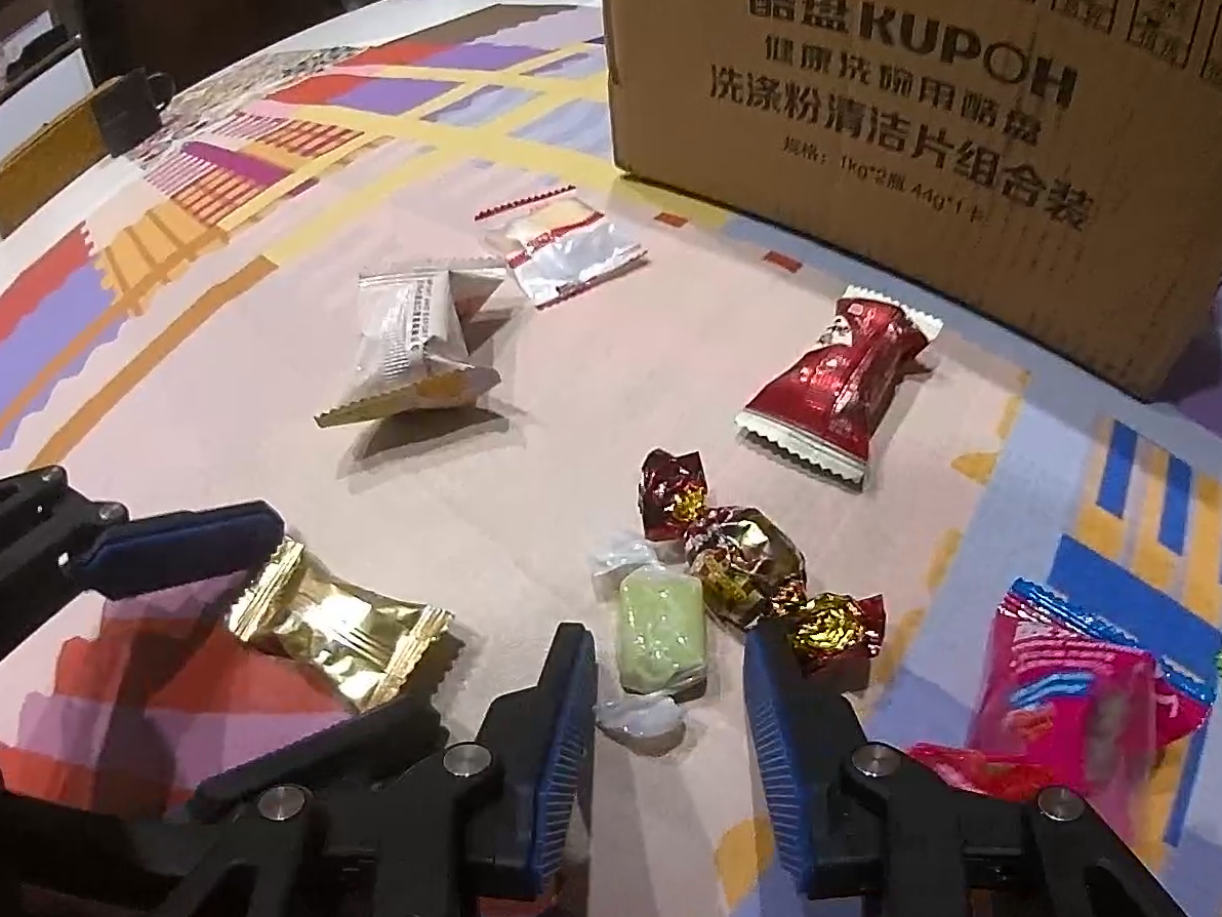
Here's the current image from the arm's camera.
**Which way should the cardboard box at (1020,85) slide to get closer to the centre of the photo, right or left? Return JSON.**
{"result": "left"}

**Suppose the image is cut down the middle and the two halves trade places. Would the part of the cardboard box at (1020,85) then sit in the right-hand half? Return JSON.**
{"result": "no"}

